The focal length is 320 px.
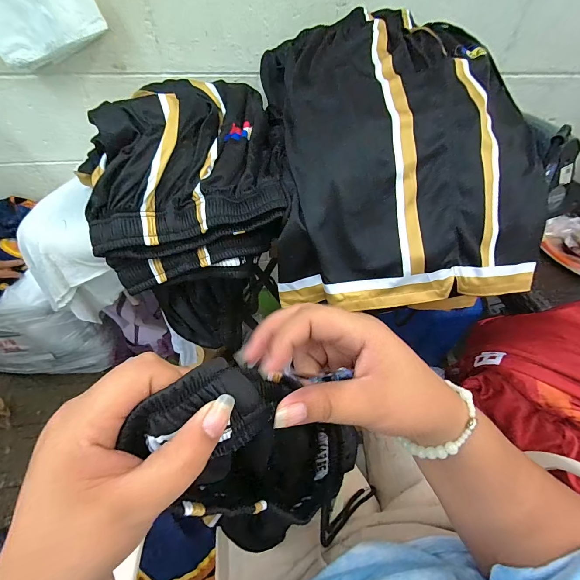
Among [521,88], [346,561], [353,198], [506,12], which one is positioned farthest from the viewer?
[521,88]

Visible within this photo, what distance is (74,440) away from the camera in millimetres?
136

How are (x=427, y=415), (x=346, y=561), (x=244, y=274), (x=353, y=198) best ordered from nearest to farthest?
1. (x=427, y=415)
2. (x=346, y=561)
3. (x=353, y=198)
4. (x=244, y=274)

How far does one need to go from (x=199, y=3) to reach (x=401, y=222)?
25.08 inches

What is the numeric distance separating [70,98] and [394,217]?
81.1 cm

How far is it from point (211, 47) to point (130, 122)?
1.422 feet

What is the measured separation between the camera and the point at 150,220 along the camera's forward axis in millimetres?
407

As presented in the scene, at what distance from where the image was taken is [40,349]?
35.47 inches

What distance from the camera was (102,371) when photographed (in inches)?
42.63

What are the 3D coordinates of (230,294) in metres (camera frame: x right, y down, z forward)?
(-0.092, 0.006, 0.493)

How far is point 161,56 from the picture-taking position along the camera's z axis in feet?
2.273

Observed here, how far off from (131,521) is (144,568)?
71.1 centimetres

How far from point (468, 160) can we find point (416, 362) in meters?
0.306

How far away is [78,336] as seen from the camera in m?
0.935

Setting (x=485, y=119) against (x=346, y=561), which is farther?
(x=485, y=119)

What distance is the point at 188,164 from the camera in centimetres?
41.3

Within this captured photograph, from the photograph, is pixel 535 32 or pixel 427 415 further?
pixel 535 32

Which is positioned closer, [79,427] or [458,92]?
[79,427]

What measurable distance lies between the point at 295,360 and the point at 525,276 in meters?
0.396

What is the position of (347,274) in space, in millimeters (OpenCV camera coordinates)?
(73, -19, 401)

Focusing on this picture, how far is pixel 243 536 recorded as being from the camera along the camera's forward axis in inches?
12.13

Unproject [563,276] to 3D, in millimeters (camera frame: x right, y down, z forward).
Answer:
(787, -38, 914)

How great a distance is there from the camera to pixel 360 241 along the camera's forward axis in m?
0.394
